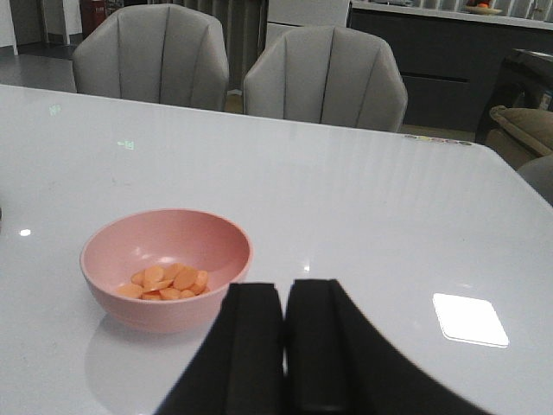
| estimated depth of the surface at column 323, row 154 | 75 cm. |
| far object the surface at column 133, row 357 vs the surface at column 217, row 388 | The surface at column 133, row 357. |
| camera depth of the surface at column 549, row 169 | 71 cm. |
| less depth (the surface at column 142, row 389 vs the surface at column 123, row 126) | The surface at column 142, row 389. |
